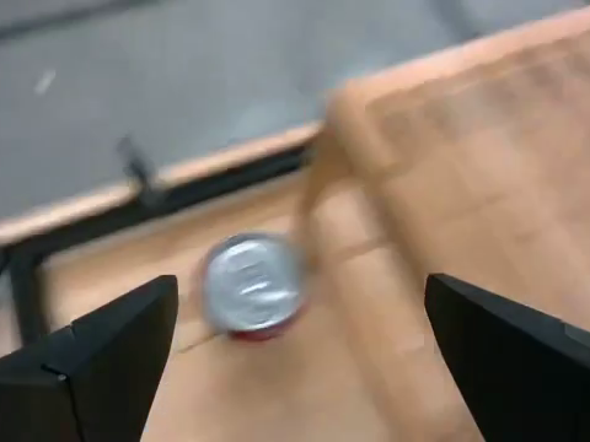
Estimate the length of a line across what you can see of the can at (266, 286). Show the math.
Physical size ≈ 5.6 cm
Endpoints: (200, 286), (304, 286)
Size in pixels = 304 - 200 = 104 px
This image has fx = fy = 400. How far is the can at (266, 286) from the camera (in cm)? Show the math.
Depth = focal length * physical size / size in pixels = 400 * 5.6 / 104 = 21.5 cm
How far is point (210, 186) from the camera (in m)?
0.357
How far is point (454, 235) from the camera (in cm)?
18.1
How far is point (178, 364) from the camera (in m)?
0.311
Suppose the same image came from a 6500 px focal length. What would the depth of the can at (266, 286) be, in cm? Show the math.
Depth = focal length * physical size / size in pixels = 6500 * 5.6 / 104 = 350.0 cm
